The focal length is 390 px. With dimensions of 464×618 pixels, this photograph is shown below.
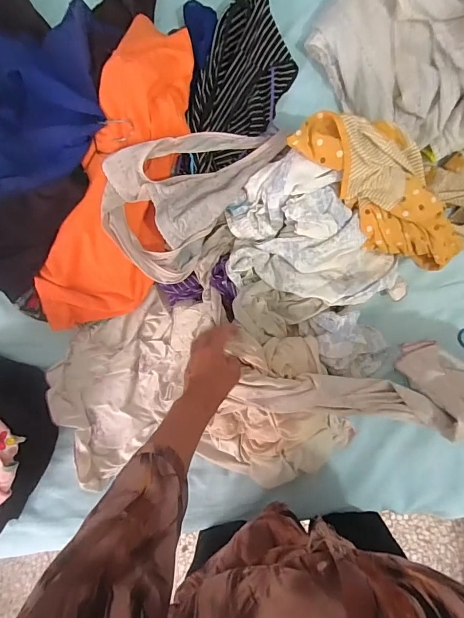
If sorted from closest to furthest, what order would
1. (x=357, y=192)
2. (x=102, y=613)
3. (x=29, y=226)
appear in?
(x=102, y=613)
(x=357, y=192)
(x=29, y=226)

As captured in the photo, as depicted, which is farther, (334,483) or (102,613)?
(334,483)

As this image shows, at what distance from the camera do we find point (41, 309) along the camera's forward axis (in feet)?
2.35

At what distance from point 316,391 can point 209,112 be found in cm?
49.3

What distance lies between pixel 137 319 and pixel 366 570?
1.740 ft

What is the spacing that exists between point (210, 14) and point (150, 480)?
71.9cm

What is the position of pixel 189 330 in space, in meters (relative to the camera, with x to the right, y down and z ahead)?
(-0.073, 0.036, 0.660)

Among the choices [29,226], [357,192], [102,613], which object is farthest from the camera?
[29,226]

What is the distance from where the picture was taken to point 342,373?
2.167 feet

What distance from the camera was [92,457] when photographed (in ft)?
2.33

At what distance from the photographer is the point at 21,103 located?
2.113 ft

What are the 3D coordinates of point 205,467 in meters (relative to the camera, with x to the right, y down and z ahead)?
(-0.048, 0.295, 0.716)

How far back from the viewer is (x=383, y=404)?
618 mm

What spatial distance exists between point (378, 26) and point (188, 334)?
57.8cm

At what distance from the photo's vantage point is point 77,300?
70.1 cm

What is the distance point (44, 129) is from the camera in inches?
25.23

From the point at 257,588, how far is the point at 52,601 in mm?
142

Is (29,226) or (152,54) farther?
(29,226)

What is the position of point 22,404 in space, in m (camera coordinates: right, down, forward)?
(-0.397, 0.182, 0.732)

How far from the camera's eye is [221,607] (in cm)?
25.1

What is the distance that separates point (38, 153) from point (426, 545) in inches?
59.65

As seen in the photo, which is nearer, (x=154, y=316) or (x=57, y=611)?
(x=57, y=611)

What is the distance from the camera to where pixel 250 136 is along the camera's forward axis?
2.223ft
